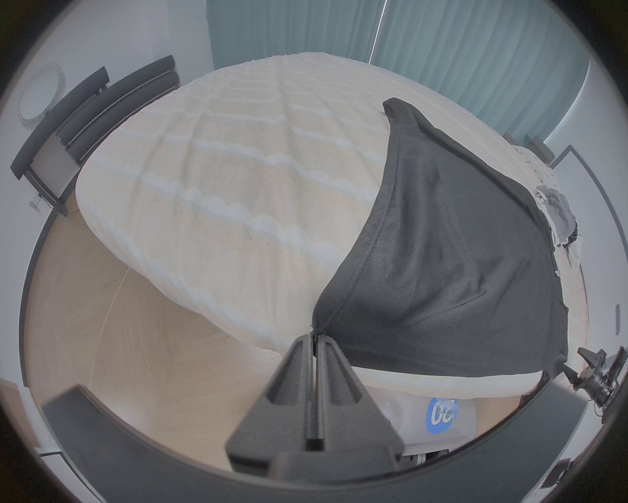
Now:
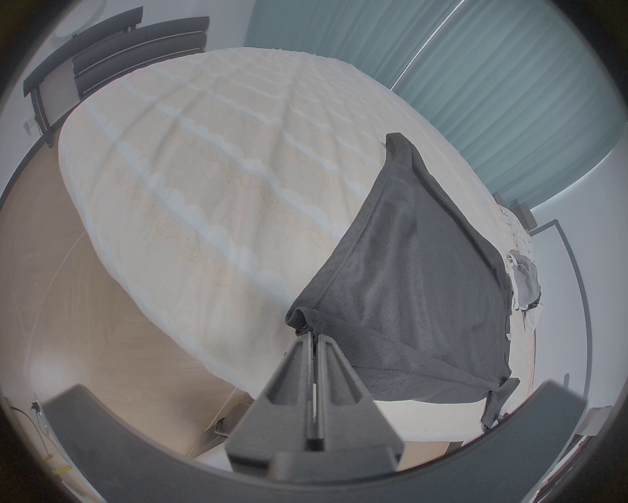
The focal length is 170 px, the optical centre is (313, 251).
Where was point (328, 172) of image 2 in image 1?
[343, 148]
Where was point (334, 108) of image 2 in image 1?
[325, 95]
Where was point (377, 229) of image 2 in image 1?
[405, 185]
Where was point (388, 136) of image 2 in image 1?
[384, 103]
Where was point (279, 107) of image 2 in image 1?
[278, 107]
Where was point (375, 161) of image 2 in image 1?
[381, 129]
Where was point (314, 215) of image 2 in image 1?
[344, 187]
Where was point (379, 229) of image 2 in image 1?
[407, 185]
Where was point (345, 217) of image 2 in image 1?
[372, 182]
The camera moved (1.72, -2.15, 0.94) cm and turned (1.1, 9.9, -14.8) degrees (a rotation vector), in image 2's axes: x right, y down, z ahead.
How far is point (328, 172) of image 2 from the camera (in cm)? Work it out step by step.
Match in image 1: (343, 148)
Lens distortion: too large to triangulate
Estimated depth ≈ 18.9 cm
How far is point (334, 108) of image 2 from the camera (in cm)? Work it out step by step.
Match in image 1: (325, 95)
Lens distortion: too large to triangulate
Estimated depth ≈ 27.4 cm
